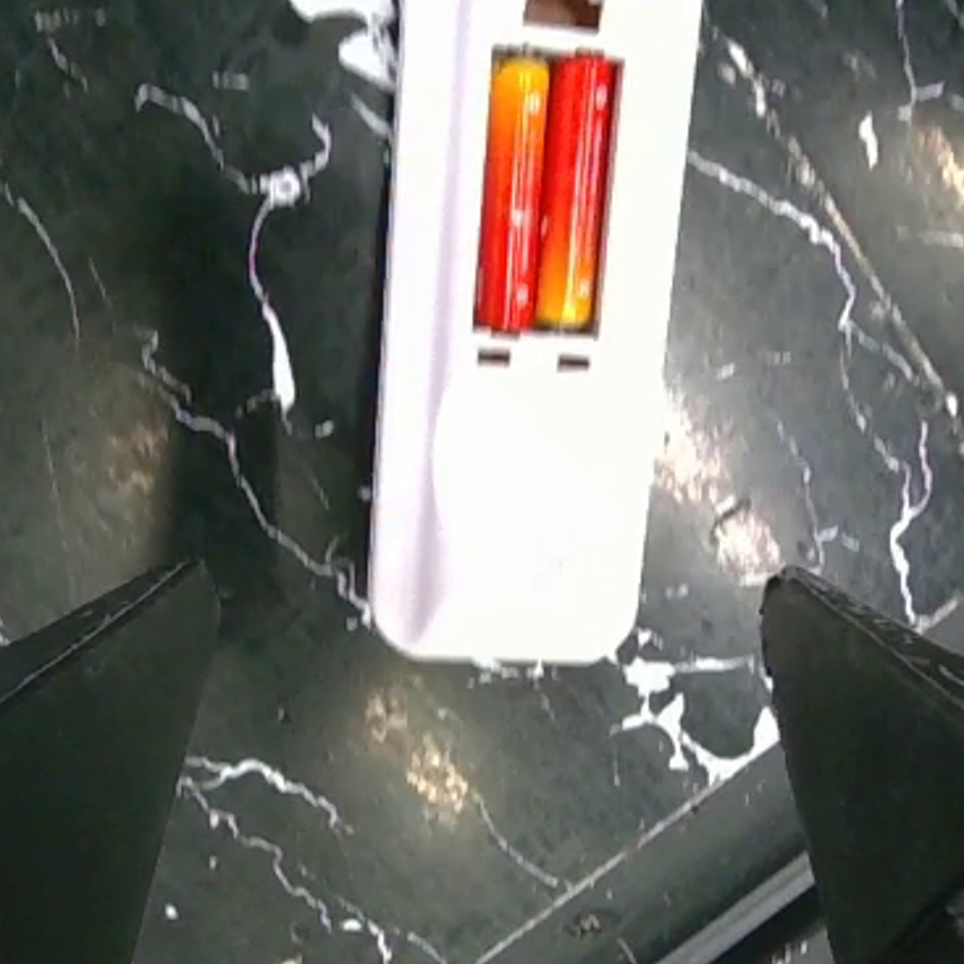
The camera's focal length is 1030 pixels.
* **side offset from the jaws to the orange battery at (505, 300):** 0.3 cm to the right
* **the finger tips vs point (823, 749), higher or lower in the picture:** higher
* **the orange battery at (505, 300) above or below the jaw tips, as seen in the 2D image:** above
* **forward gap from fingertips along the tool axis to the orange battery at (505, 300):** 4.7 cm
